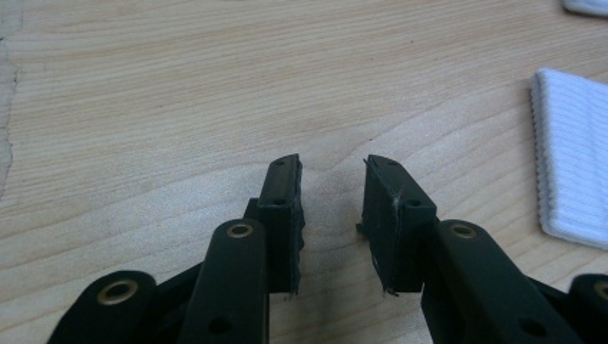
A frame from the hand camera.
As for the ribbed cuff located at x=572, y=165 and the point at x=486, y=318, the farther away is the ribbed cuff located at x=572, y=165.
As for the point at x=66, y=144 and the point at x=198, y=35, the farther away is the point at x=198, y=35.
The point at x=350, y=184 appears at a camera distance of 116 millimetres.
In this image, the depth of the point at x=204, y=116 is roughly 129 millimetres.
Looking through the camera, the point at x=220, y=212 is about 111 millimetres away.
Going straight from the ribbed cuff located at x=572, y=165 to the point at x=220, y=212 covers 127 millimetres.
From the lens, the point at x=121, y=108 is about 131 millimetres away.
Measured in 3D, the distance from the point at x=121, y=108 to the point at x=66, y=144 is 25 millimetres.
